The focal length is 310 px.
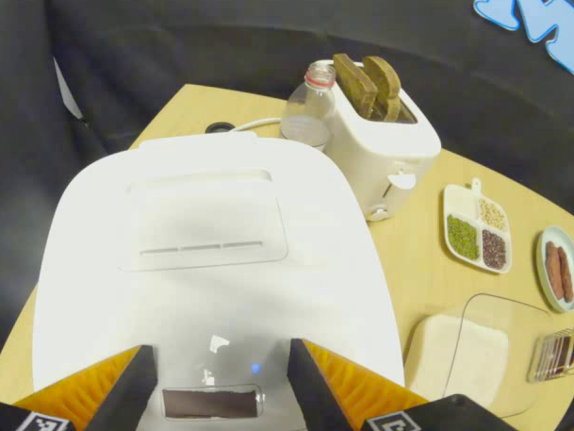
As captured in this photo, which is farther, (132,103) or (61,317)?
(132,103)

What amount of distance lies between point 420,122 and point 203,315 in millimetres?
337

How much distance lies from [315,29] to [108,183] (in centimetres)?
36.7

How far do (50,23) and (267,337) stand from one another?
2.109 feet

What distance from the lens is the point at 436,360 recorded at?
0.307m

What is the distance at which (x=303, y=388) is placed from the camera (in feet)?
0.392

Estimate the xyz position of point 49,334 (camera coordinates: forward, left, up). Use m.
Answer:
(0.126, 0.139, -0.083)

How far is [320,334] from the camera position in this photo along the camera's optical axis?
160 mm

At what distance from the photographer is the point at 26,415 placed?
4.6cm

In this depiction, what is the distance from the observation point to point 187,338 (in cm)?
14.8

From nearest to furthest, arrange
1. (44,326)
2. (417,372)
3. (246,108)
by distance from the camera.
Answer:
(44,326) → (417,372) → (246,108)

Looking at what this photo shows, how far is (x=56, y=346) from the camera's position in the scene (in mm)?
123

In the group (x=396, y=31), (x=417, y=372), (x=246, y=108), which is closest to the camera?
(x=417, y=372)

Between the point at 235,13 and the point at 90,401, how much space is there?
490mm

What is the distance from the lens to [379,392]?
0.096 m

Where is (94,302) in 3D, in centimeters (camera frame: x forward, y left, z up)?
(14.7, 11.3, -6.0)

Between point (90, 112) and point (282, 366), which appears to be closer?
point (282, 366)

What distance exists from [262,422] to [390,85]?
38.3 centimetres

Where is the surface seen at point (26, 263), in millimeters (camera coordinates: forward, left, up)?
(543, 650, -140)

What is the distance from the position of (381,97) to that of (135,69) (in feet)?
1.358

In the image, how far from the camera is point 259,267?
0.179m

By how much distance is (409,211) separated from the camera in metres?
0.446

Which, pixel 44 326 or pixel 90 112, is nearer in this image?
pixel 44 326
